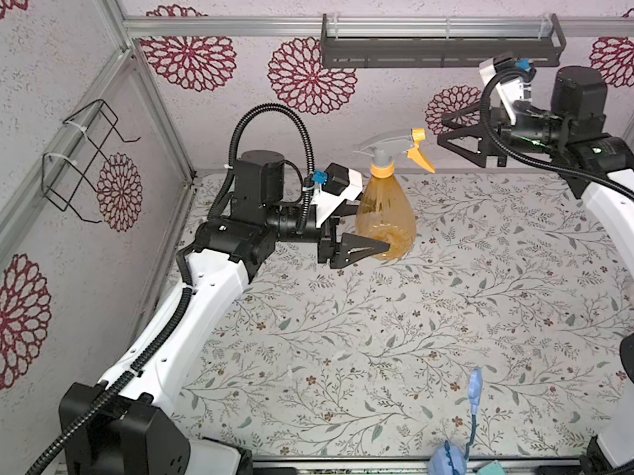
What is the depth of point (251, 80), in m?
1.060
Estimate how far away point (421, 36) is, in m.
0.941
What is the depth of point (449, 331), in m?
0.943
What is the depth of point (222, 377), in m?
0.883
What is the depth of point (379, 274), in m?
1.035
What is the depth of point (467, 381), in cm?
88.0
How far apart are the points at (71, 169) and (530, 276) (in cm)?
93.7
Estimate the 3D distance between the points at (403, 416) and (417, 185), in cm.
59.4
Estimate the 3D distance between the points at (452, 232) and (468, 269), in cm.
11.0
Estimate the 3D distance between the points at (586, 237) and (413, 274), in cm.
44.3
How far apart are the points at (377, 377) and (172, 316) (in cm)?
51.4
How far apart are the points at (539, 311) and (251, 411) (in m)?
0.617
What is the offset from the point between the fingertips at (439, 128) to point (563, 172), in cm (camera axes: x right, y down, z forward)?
15.3, 7.5, -8.8
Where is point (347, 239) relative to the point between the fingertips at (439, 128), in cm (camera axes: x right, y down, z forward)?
-13.3, 16.3, -7.5
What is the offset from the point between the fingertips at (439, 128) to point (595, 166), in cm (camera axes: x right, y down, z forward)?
17.9, 7.1, -12.2
